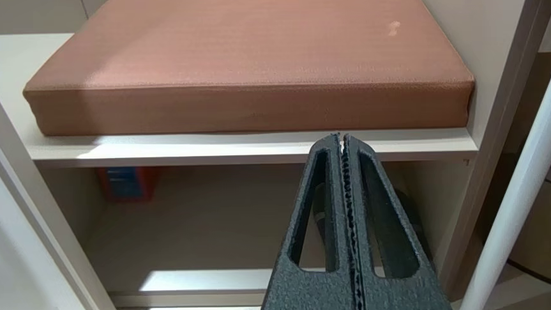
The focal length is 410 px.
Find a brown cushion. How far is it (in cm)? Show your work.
Position in the image: (300, 59)
Edge pixels: (44, 64), (458, 56)
Size in pixels = √((458 − 44)² + (64 − 56)²) = 414 px
Actual size ≈ 67.3 cm
Depth = focal length × actual size / size in pixels = 410 × 67.3 / 414 = 66.6 cm
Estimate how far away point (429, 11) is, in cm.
81.0
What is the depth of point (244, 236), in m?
0.963
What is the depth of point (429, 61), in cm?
64.2
